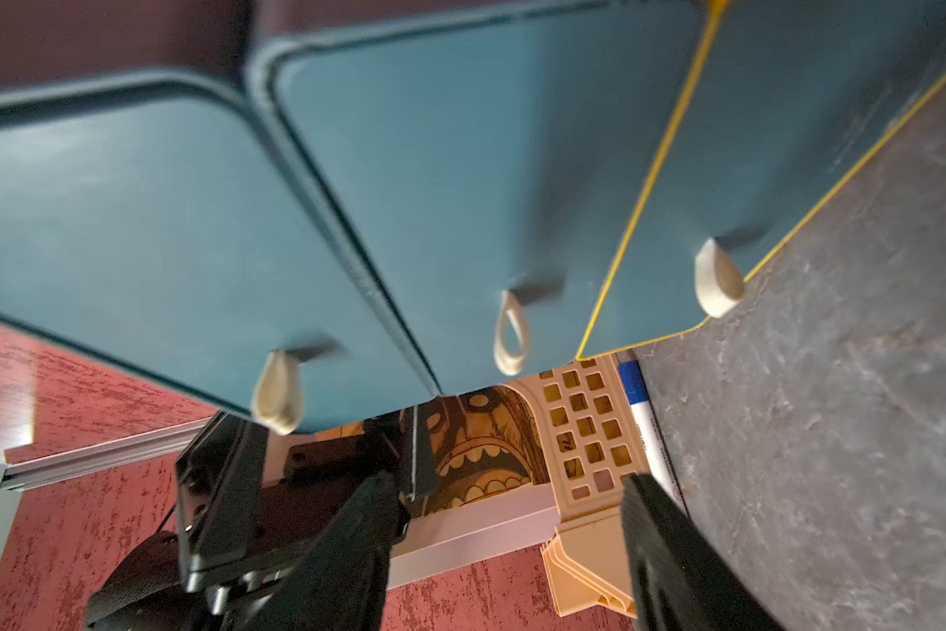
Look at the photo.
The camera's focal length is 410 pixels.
Measured along the approach axis, the fingertips are short of the drawer seen at 840,38 by 2.9 centimetres.
Relative to the jaws, the side-to-side position of the drawer seen at 840,38 is 6.6 centimetres to the right.
